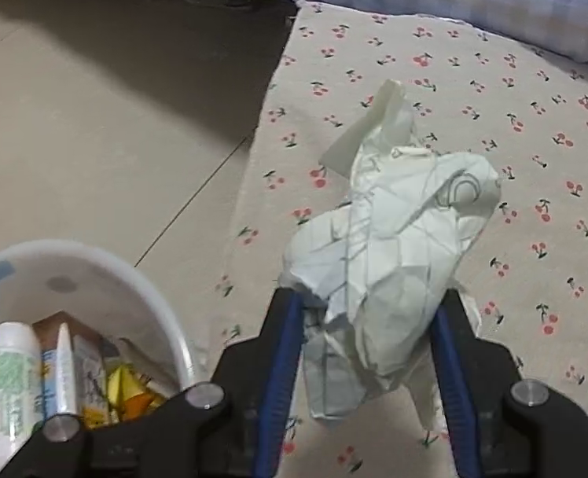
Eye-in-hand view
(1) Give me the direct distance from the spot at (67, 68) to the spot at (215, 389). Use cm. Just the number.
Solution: 85.6
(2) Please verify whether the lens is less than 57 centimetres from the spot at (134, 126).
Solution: no
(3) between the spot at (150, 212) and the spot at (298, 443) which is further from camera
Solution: spot at (150, 212)
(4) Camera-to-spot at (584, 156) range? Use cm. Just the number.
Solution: 31.8
